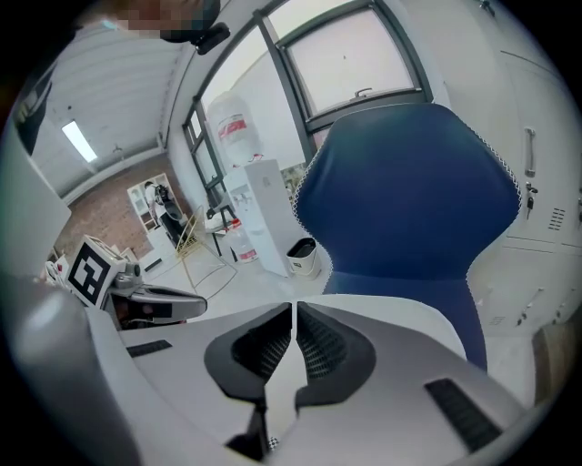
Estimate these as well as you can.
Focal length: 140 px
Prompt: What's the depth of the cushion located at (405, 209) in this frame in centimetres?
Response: 21.7 cm

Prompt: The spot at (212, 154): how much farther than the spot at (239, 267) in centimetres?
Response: 54.5 cm

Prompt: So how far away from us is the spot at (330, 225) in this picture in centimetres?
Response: 30.2 cm

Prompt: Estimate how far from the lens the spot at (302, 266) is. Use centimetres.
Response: 92.1 cm

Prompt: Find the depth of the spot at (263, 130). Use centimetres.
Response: 129.9 cm

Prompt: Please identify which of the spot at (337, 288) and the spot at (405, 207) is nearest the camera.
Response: the spot at (405, 207)

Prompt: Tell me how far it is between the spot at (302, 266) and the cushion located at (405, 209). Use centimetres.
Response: 76.8 cm

